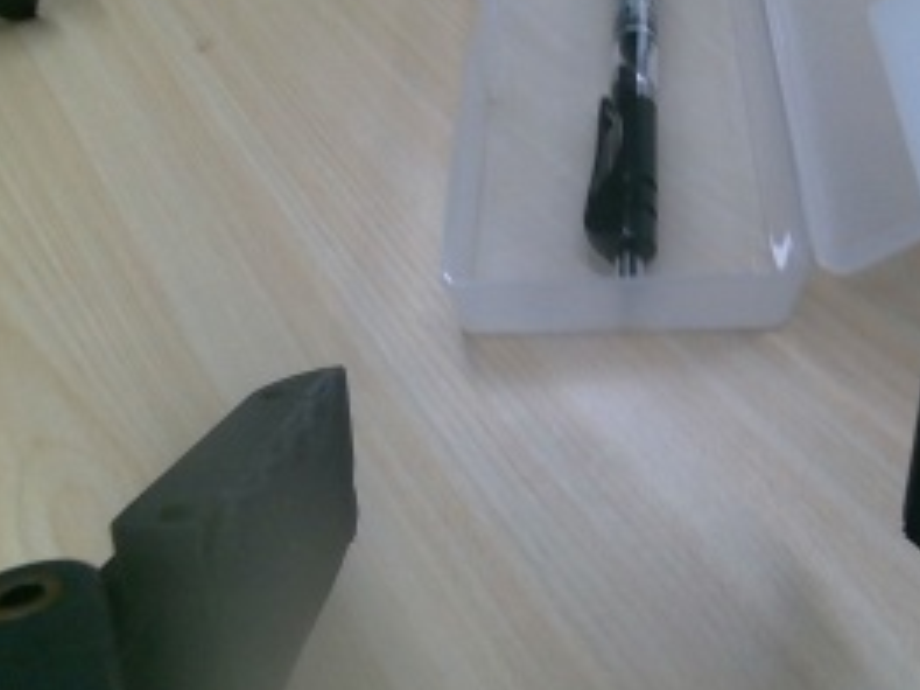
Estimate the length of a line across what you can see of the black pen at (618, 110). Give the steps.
Physical size ≈ 1.4 cm
Opposite edges: (599, 110), (655, 110)
Size in pixels = 655 - 599 = 56 px
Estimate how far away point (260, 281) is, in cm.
17.5
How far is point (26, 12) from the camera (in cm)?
22.9
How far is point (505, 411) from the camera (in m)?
0.155
